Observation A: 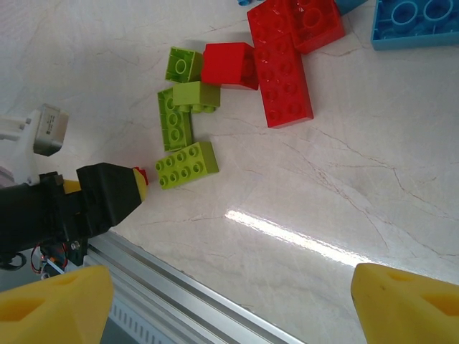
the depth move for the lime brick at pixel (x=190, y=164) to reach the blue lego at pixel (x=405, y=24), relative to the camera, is closer
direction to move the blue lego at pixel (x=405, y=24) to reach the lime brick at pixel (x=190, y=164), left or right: left
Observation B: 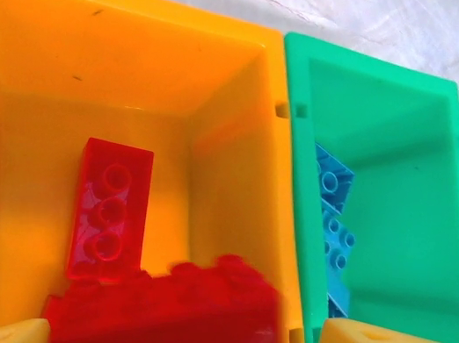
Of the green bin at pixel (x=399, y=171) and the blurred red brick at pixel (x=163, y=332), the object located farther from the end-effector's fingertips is the green bin.
